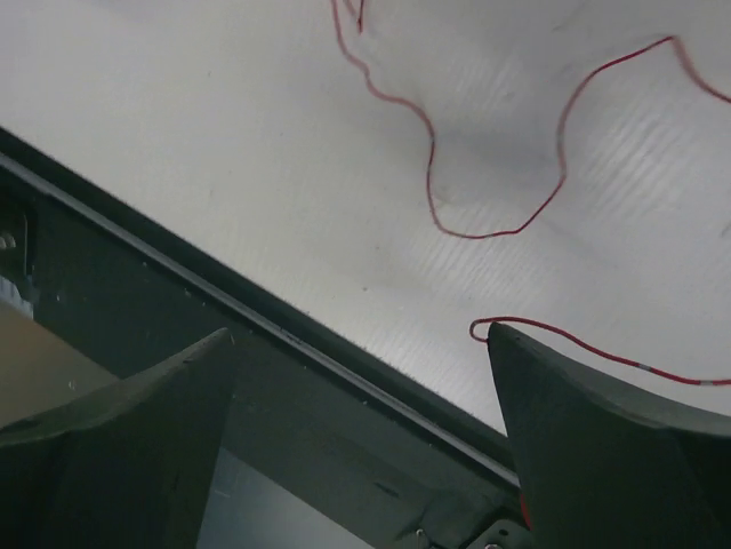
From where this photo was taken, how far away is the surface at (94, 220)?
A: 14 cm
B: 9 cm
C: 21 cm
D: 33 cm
D
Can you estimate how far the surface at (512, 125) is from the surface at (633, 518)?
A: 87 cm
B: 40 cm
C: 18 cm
C
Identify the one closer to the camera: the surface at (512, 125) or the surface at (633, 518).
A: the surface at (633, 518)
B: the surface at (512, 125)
A
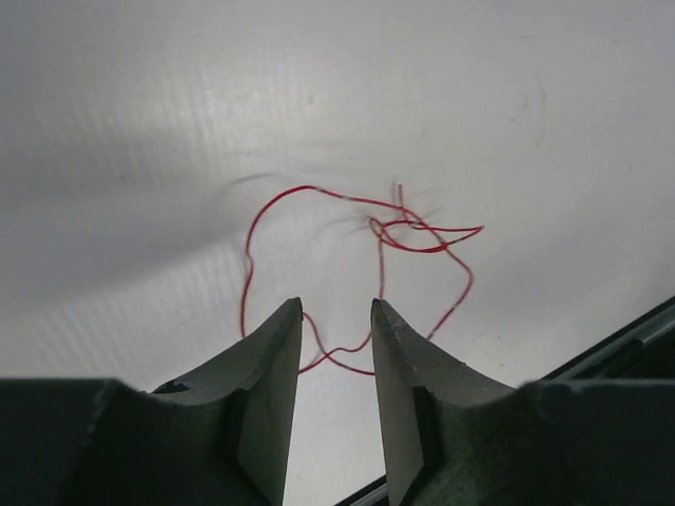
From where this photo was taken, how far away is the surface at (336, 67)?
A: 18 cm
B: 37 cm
A
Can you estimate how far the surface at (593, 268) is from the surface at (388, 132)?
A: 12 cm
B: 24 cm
B
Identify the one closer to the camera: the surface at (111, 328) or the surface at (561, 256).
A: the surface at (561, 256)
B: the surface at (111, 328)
B
